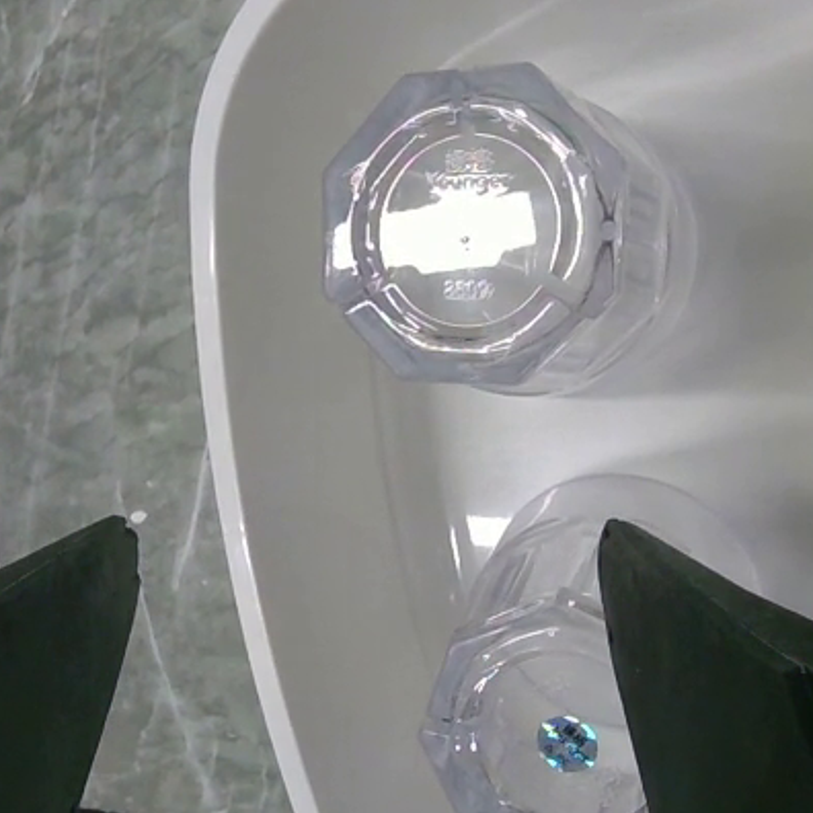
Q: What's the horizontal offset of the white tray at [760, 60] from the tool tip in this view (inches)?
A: 4.0in right
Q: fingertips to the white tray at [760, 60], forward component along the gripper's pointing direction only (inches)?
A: around 5.2in
